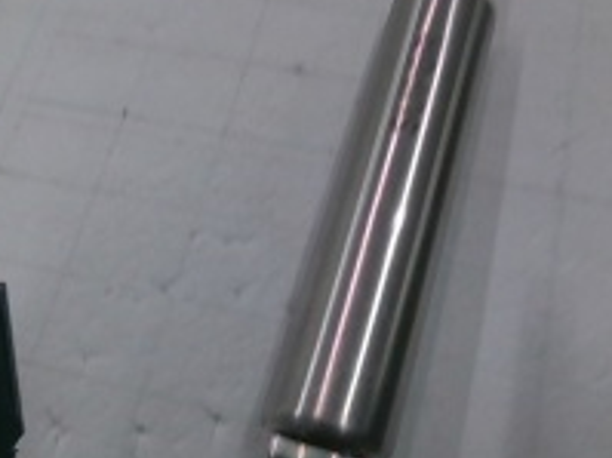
What's the distance from my viewpoint to the spot at pixel 204,333? Don't use digits.

one hundred twenty-six millimetres

Say which is more distant from the camera: the spot at pixel 416,16 or the spot at pixel 355,450.

the spot at pixel 416,16

how far the spot at pixel 355,450 from the spot at pixel 416,16
Don't use digits.

ninety millimetres

What's the depth of the spot at pixel 226,59 in this frame? Don't use digits.

one hundred fifty-six millimetres

how far apart the spot at pixel 226,59 and the spot at pixel 204,333
Don't use digits.

sixty-six millimetres

Give me the depth of the spot at pixel 318,118. Don't use digits.

one hundred forty-eight millimetres

